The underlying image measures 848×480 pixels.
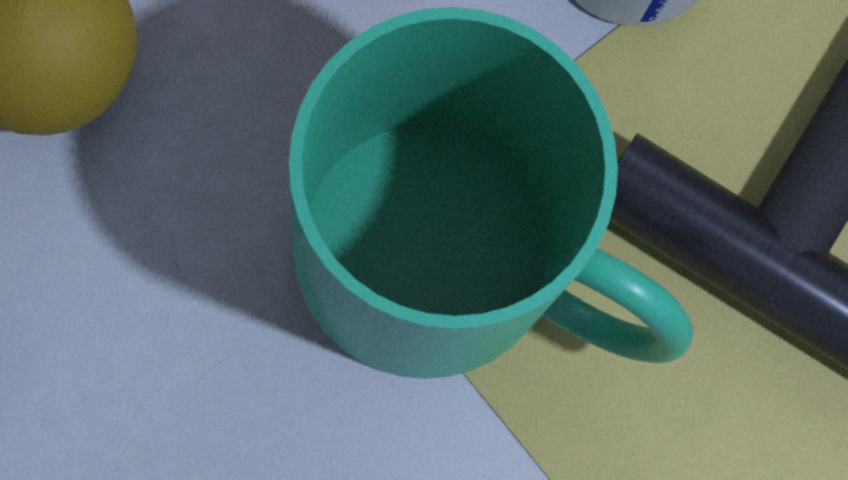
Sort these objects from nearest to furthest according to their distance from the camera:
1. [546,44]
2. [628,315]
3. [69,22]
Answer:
1. [546,44]
2. [69,22]
3. [628,315]

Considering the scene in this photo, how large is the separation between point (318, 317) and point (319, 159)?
4.9 cm

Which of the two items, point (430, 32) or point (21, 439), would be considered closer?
point (430, 32)

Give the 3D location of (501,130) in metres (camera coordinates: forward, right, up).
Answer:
(0.523, 0.023, 0.032)

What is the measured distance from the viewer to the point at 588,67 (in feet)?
1.82

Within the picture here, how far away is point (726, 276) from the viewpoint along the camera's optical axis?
52.4cm

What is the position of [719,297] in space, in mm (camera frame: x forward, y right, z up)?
(544, 90, -17)

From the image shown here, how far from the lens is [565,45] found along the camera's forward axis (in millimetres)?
557

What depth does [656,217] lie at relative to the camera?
0.52 meters

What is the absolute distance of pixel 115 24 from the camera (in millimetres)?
504

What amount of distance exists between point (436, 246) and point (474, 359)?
0.05 m

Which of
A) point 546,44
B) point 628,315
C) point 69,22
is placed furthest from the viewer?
point 628,315

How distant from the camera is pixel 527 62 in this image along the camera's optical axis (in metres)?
0.46

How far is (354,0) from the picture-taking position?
1.823ft

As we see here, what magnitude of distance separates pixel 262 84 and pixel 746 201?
0.15m

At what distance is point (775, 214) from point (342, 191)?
0.13 metres

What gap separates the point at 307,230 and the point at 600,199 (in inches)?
2.82

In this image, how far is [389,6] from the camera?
55.6 cm

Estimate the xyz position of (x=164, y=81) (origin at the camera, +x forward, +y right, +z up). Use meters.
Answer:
(0.547, -0.079, 0.048)

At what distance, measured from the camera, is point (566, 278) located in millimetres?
429

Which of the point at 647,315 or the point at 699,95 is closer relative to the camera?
the point at 647,315
